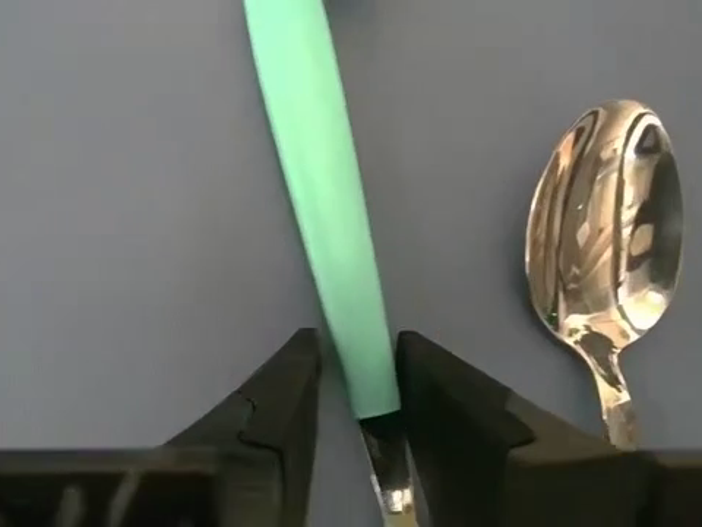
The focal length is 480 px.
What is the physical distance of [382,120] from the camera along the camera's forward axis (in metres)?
0.113

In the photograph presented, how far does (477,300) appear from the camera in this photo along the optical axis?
109 millimetres

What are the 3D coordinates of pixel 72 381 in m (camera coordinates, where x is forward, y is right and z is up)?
(0.092, -0.057, -0.024)

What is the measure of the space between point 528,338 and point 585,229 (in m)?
0.027

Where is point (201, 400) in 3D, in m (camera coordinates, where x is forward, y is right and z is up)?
(0.096, -0.031, -0.028)

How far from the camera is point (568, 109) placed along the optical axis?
0.121 m

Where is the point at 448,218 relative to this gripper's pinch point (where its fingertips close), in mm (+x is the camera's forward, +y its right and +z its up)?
(1, 20, 30)

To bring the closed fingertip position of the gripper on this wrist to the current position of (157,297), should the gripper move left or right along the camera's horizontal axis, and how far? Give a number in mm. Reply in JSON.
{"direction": "left", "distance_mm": 43}

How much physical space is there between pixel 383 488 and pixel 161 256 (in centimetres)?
6.7

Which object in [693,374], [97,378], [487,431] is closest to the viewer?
[487,431]

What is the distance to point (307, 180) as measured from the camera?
9.3cm

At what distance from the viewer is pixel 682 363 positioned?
115 millimetres

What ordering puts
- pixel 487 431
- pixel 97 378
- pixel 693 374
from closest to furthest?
pixel 487 431 < pixel 97 378 < pixel 693 374

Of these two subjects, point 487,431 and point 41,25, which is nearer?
point 487,431

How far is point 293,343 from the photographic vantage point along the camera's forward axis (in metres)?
0.096

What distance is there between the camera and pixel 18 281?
0.093 meters

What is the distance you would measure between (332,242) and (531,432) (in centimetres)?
4.9

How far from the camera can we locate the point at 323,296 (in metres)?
0.096

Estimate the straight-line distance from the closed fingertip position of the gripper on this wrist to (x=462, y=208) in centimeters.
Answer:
4.1

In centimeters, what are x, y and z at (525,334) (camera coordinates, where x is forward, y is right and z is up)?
(11.0, 3.9, -1.6)

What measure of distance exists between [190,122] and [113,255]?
0.113ft

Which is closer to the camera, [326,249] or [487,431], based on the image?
[487,431]

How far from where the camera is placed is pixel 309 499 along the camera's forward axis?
95 millimetres

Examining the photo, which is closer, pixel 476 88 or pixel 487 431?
pixel 487 431

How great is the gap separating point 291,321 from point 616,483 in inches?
2.75

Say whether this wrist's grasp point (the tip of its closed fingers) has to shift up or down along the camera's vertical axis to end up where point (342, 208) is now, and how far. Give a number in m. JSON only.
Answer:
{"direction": "up", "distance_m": 0.031}

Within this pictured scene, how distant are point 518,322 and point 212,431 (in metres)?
0.075
